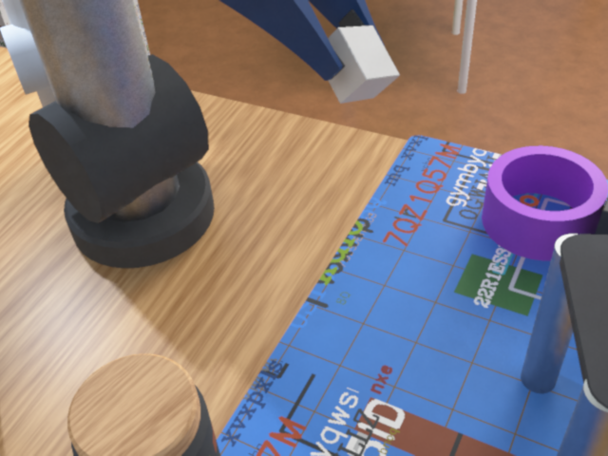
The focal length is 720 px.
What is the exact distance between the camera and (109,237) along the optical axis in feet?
2.091

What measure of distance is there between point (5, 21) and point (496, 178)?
156.9cm

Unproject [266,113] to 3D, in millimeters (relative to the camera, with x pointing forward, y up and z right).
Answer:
(817, 130, -43)

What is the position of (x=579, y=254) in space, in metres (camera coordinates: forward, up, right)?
(0.446, -0.016, 0.168)

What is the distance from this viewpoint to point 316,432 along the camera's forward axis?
0.527 metres

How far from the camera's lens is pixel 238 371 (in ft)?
1.868

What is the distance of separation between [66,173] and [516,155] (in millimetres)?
401

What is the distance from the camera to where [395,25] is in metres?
2.758

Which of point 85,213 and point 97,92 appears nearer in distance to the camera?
point 97,92

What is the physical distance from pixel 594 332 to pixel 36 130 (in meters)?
0.460

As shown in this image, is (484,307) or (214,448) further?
(484,307)

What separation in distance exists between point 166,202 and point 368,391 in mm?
254

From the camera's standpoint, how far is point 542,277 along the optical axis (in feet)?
2.037

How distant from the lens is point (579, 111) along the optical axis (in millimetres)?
2302

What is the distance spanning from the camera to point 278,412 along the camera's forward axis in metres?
0.541

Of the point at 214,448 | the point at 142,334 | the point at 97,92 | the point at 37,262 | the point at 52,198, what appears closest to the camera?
the point at 214,448

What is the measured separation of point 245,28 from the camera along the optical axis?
2.820m
